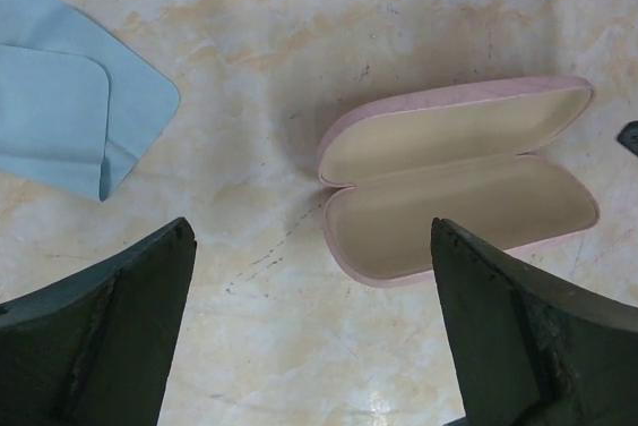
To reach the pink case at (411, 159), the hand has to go right.
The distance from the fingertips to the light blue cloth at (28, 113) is 14.2 cm.
